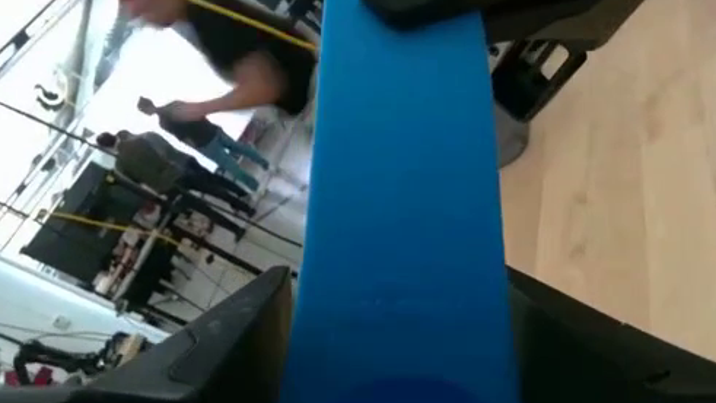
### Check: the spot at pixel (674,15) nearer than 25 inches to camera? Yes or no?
yes

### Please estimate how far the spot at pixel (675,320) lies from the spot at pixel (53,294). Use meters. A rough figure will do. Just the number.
3.43

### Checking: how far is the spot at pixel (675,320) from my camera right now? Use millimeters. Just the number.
288

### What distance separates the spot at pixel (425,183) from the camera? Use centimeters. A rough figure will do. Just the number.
8

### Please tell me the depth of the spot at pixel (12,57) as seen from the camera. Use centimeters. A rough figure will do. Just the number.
332

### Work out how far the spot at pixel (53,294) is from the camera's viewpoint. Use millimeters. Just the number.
2942

